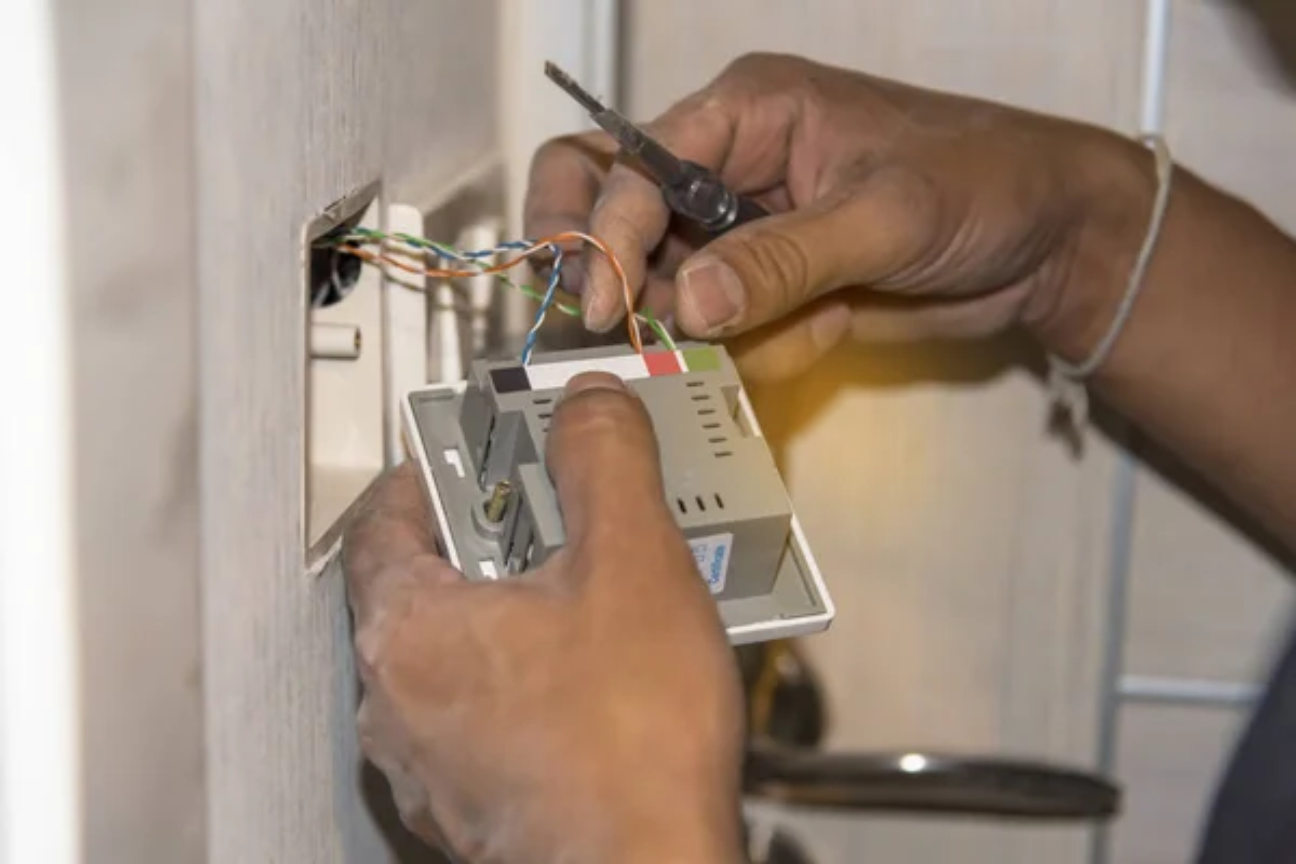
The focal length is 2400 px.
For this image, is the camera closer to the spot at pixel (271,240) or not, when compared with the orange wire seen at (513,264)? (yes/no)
yes
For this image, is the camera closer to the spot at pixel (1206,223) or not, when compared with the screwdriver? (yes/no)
no
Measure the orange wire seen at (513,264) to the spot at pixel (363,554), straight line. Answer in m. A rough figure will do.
0.09 metres
